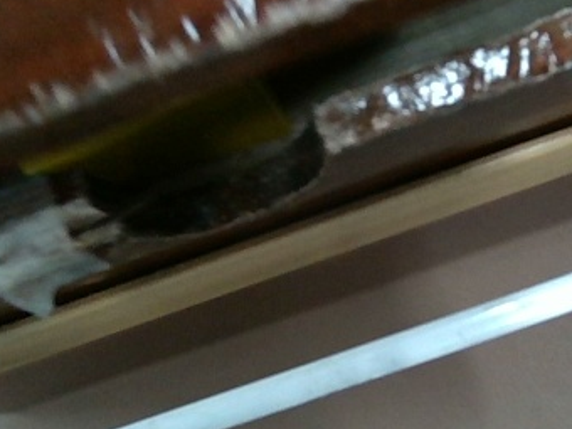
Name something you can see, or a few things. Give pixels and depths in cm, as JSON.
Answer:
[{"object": "handle", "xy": [352, 362], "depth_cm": 13.7}]

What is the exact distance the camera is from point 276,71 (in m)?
0.098

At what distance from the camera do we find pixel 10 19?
0.098m

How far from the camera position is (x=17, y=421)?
0.317 meters

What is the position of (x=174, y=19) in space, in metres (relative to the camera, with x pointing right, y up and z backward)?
(-0.015, 0.026, -0.092)

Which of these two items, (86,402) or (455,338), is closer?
(455,338)

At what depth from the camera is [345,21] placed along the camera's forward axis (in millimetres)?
91

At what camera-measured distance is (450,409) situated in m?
0.269

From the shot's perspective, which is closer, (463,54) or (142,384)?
(463,54)

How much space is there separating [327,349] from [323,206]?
0.549ft

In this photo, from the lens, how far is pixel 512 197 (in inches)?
11.17

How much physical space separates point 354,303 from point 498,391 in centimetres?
7.4

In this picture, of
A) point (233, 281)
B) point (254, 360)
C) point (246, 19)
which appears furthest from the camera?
point (254, 360)

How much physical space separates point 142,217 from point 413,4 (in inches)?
2.28

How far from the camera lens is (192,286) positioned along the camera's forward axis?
0.154m

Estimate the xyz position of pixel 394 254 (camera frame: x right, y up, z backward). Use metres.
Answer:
(0.049, -0.018, -0.291)

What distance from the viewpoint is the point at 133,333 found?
312 millimetres

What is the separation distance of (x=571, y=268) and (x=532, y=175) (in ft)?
0.474
